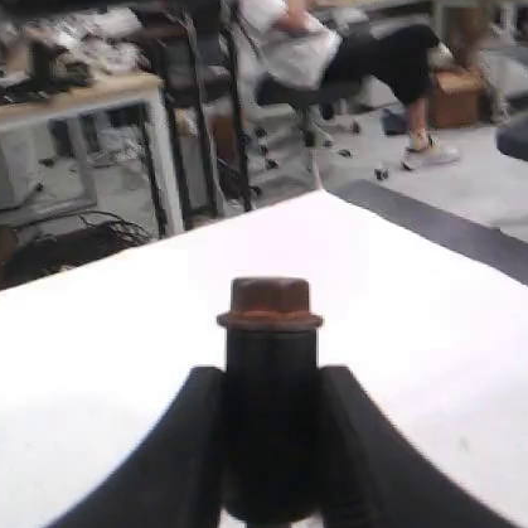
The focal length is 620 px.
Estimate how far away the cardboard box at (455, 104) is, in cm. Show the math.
Physical span ~ 28.1 cm
Edges: (451, 128), (462, 69)
Span in pixels = sqrt((462 - 451)**2 + (128 - 69)**2) = 60 px
Distance from the camera = focal length * physical span / span in pixels = 620 * 28.1 / 60 = 290.4 cm
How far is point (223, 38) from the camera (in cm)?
206.2
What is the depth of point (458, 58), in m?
3.23
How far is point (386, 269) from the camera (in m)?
0.65
